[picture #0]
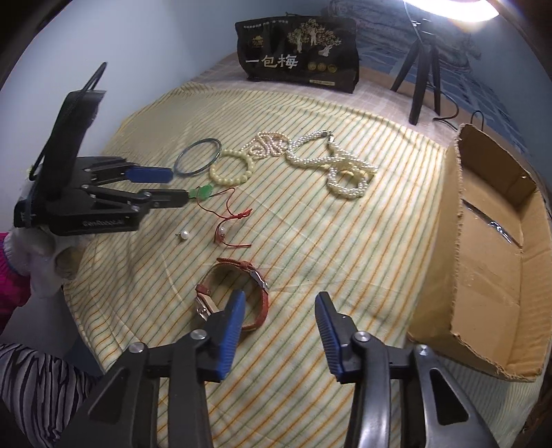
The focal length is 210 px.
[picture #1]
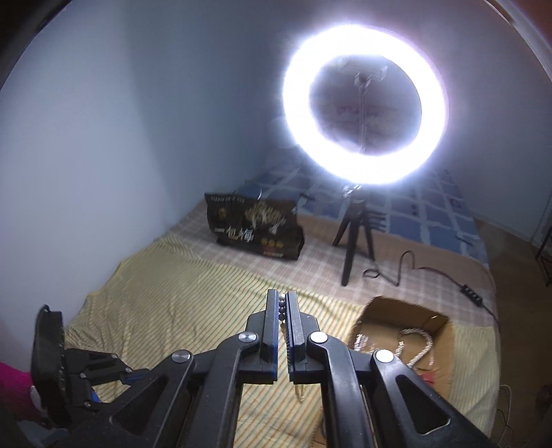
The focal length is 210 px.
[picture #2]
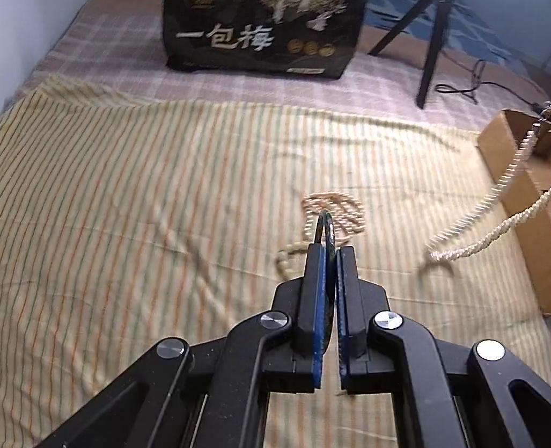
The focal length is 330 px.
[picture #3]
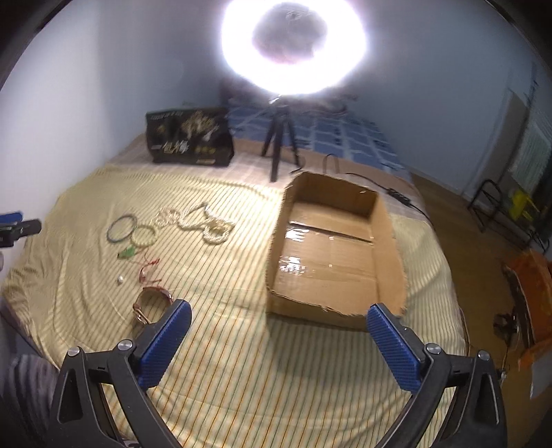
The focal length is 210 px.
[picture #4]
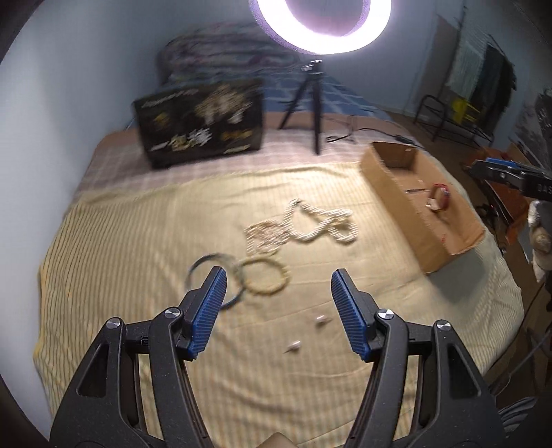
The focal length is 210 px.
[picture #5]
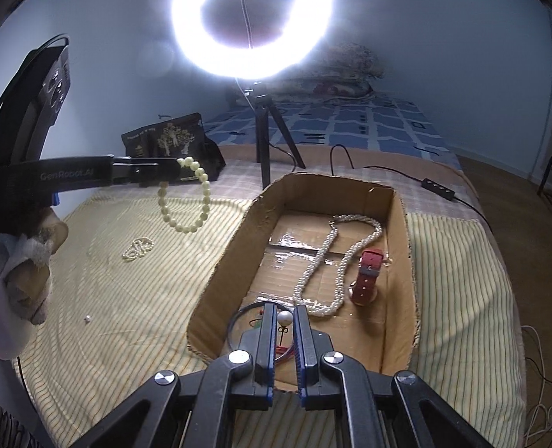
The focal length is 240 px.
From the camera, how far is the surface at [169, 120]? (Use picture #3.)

42.2 cm

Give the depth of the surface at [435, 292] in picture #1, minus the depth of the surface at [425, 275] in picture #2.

9.9 cm

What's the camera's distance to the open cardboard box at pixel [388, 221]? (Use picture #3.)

32.2 cm

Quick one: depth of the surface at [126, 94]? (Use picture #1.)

35.8 cm

